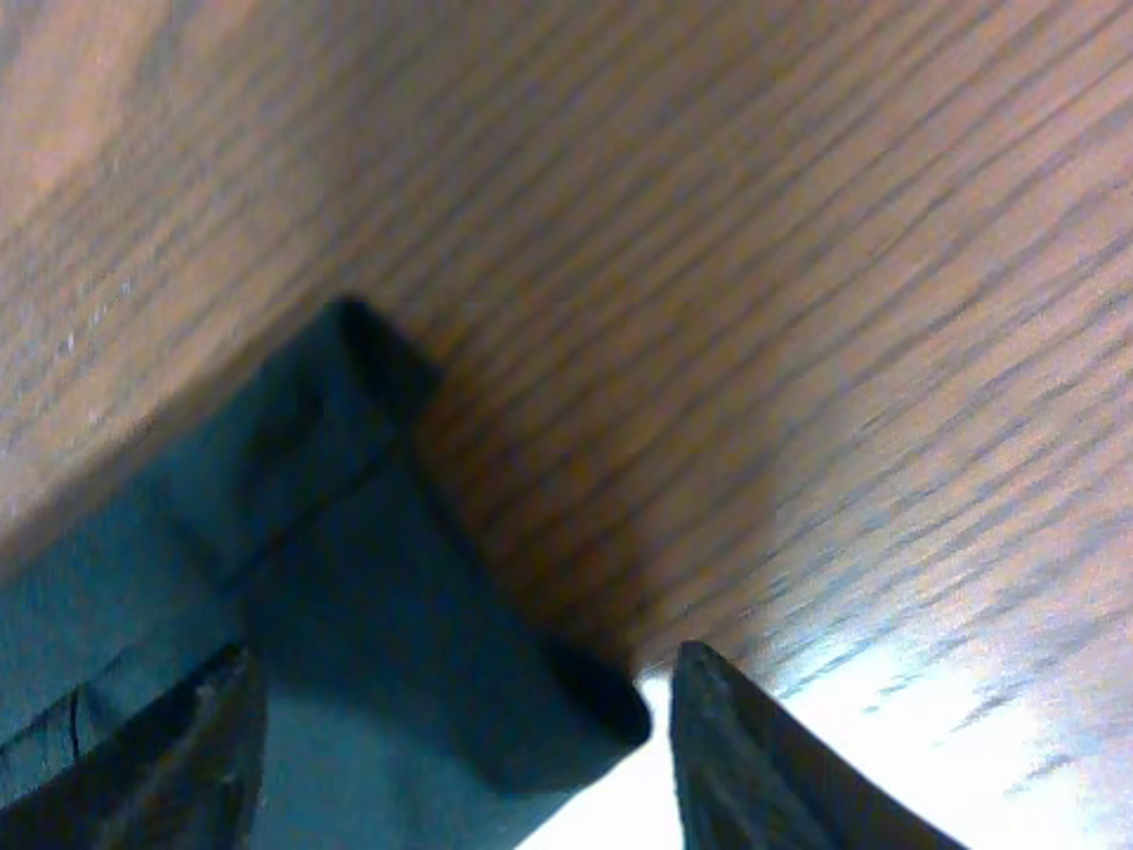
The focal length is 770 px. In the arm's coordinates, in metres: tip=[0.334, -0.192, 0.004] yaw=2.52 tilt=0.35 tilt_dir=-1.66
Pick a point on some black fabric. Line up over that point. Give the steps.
Black fabric: pixel (277, 541)
Spot straight below the gripper: (484, 658)
Gap right in the picture ~ -0.030 m
Gap up in the picture ~ 0.015 m
Picture right, in the arm's axes = (cos(yaw), sin(yaw)) = (cos(2.52), sin(2.52)) = (-0.813, 0.582)
Picture up, in the arm's axes = (-sin(yaw), cos(yaw)) = (-0.582, -0.813)
Move = gap right * picture right + gap up * picture up = -0.030 * (-0.813, 0.582) + 0.015 * (-0.582, -0.813) = (0.016, -0.030) m
Target = tip + move = (0.334, -0.192) + (0.016, -0.030) = (0.350, -0.222) m
Distance to move = sqrt(0.016**2 + (-0.030)**2) = 0.034 m
Already lined up (within 0.02 m)? 0.034 >= 0.02, so no
